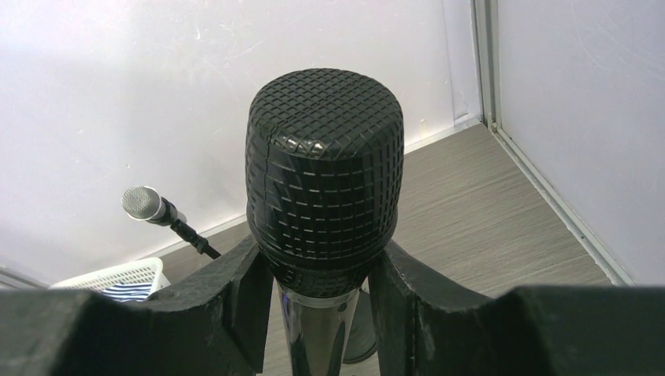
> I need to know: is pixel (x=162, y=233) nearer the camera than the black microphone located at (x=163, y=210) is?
No
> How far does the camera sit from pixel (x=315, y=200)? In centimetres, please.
About 7.9 centimetres from the camera.
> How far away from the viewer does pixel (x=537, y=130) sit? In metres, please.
Estimated at 0.547 metres.
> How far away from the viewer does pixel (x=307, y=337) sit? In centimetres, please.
The depth is 13.6 centimetres.
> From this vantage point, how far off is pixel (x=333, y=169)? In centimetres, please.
Pixel (x=333, y=169) sits about 7.3 centimetres away.
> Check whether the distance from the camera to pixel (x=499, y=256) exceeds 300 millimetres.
Yes
